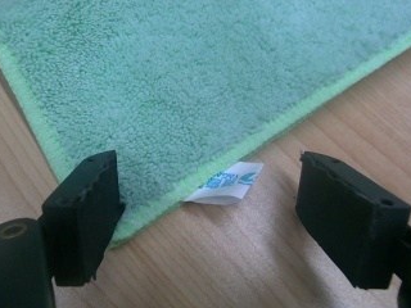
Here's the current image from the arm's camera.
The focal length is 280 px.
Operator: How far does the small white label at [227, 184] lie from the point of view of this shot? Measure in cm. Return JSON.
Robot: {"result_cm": 9.7}
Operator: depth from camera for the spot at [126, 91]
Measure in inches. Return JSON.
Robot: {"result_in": 4.2}
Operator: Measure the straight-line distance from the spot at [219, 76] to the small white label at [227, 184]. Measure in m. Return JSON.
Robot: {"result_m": 0.044}
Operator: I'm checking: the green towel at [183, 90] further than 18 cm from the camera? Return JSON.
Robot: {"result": false}
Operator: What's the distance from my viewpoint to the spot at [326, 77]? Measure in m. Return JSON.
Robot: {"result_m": 0.128}
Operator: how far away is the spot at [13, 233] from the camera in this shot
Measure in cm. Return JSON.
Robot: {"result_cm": 5.7}
